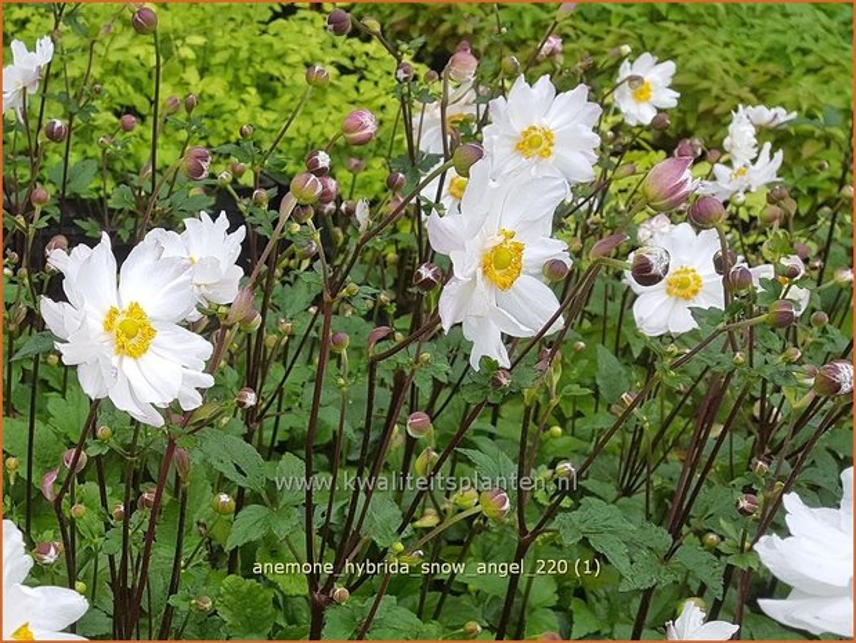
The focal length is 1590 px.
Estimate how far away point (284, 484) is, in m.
0.69
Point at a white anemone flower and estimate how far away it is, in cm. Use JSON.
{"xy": [499, 259], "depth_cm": 58.9}
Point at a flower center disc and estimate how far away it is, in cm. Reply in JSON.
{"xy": [504, 262], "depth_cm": 59.0}
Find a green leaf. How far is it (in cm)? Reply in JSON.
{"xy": [233, 458], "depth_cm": 59.9}
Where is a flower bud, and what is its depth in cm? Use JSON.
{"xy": [668, 184], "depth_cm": 60.0}
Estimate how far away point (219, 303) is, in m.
0.61
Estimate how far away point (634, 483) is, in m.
0.80
